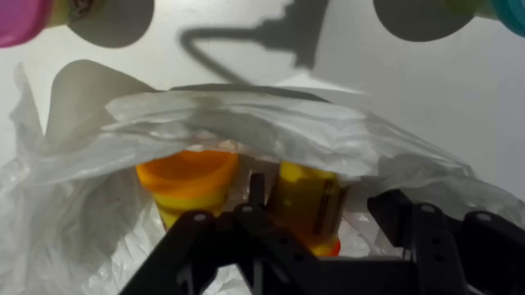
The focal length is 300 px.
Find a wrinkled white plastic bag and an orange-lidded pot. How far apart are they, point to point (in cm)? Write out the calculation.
Wrinkled white plastic bag: pixel (316, 132), depth ≈ 15.4 cm
Orange-lidded pot: pixel (186, 178), depth ≈ 15.1 cm
Gap in the image plane ≈ 7.0 cm
Depth gap = 15.4 - 15.1 = 0.3 cm
Total distance = √(gap in the image plane² + depth gap²) = √(7.0² + 0.3²) = 7.0 cm
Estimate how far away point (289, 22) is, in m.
0.149
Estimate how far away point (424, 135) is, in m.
0.171
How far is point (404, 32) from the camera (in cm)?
14.8
